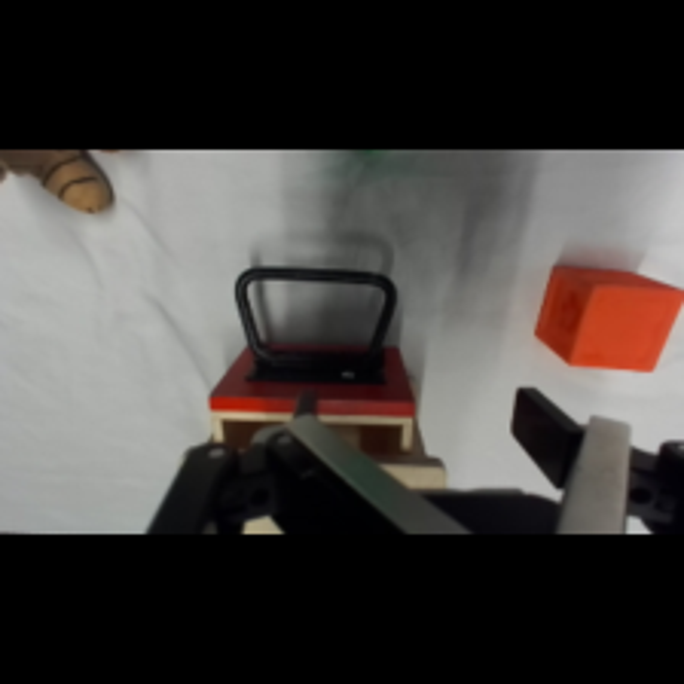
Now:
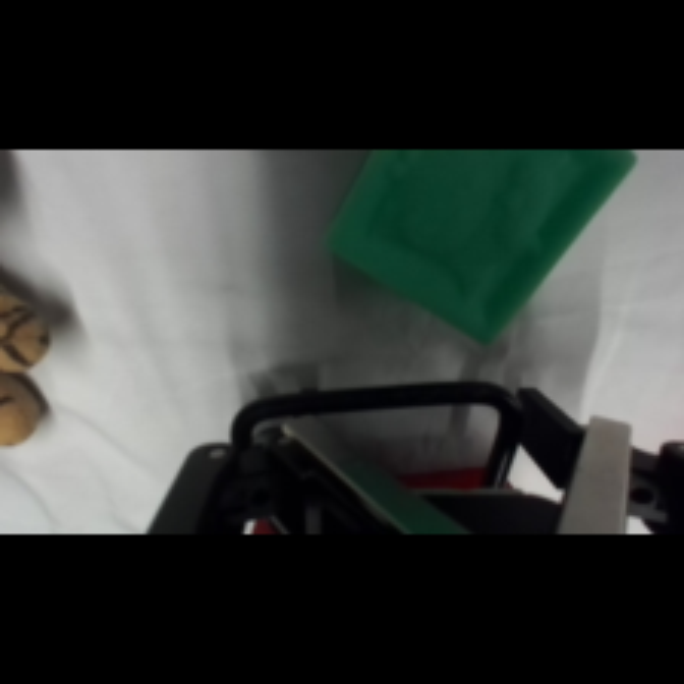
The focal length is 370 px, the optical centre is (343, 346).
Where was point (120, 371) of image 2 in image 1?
[164, 177]
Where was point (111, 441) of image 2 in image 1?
[150, 229]
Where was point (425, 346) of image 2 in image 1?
[357, 188]
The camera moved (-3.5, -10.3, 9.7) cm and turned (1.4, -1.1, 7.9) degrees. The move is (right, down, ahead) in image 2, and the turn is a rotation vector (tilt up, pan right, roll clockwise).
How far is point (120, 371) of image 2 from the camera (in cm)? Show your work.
Same point in image 1: (164, 177)
Lens distortion: small
With the camera's turn undone = (164, 177) rotated by (-1.4, 1.1, -7.9) degrees = (154, 214)
Disparity in y = 214 - 371 = -157 px
Pixels from centre = 214 - 346 = -132 px
Depth = (focal length * move down - pixels from centre * move ahead) / disparity = (370 * (-10.3) - (-132) * 9.7) / (-157) = (-3811 - (-1280.4)) / (-157) = -2530.6 / (-157) = 16.1 cm
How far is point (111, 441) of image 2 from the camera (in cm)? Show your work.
Same point in image 1: (150, 229)
Lens distortion: small
With the camera's turn undone = (150, 229) rotated by (-1.4, 1.1, -7.9) degrees = (147, 267)
Disparity in y = 267 - 441 = -174 px
Pixels from centre = 267 - 346 = -79 px
Depth = (focal length * move down - pixels from centre * move ahead) / disparity = (370 * (-10.3) - (-79) * 9.7) / (-174) = (-3811 - (-766.3)) / (-174) = -3044.7 / (-174) = 17.5 cm
